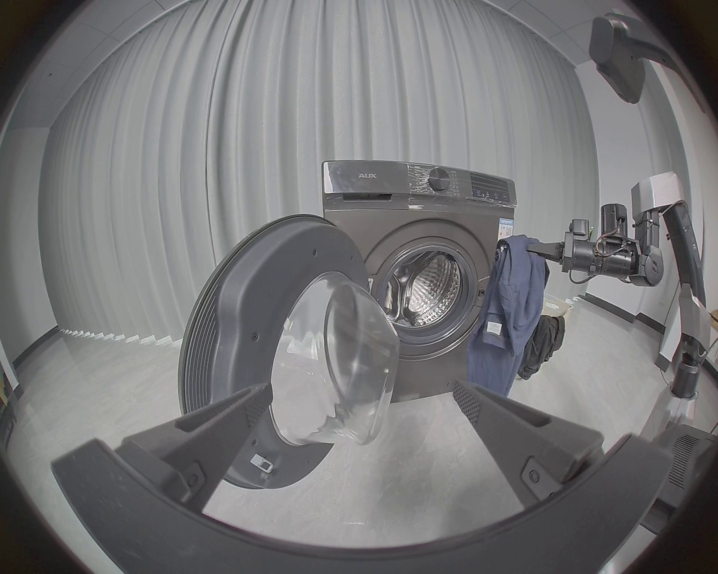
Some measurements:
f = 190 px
pixel (232, 167) distance from lens ... 781 mm
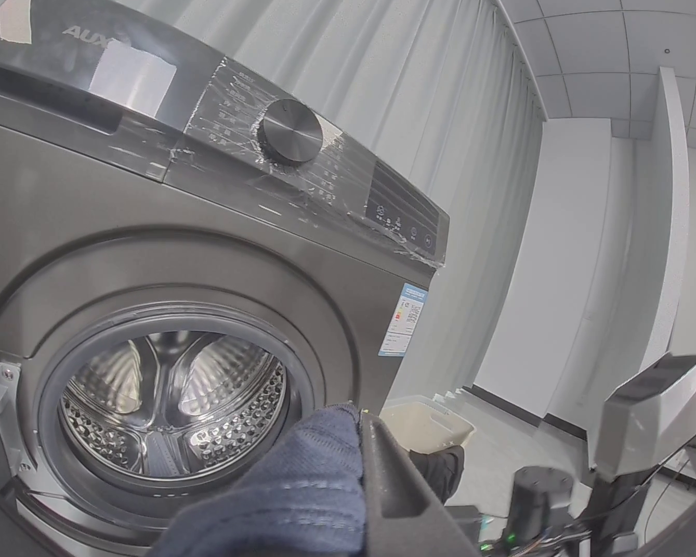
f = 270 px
pixel (514, 413) distance from lens ... 1970 mm
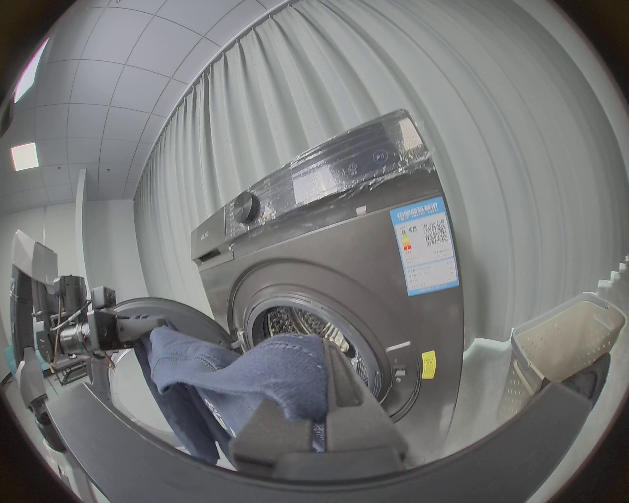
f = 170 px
pixel (334, 217) distance from lens ... 229 mm
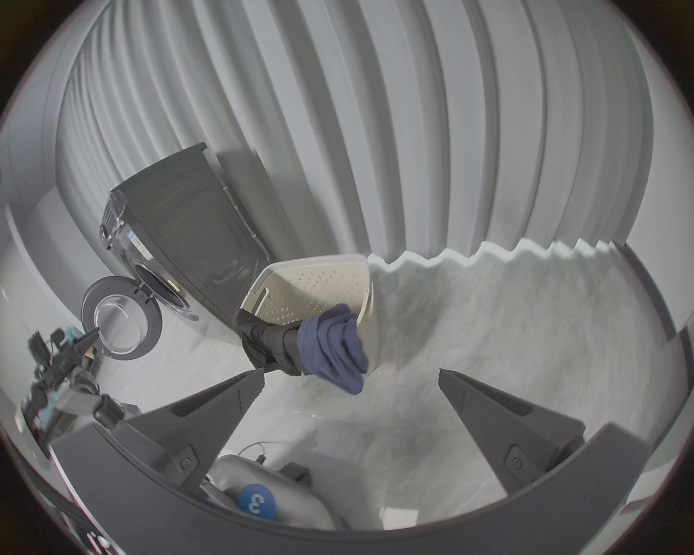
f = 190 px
pixel (288, 279) distance from lens ... 671 mm
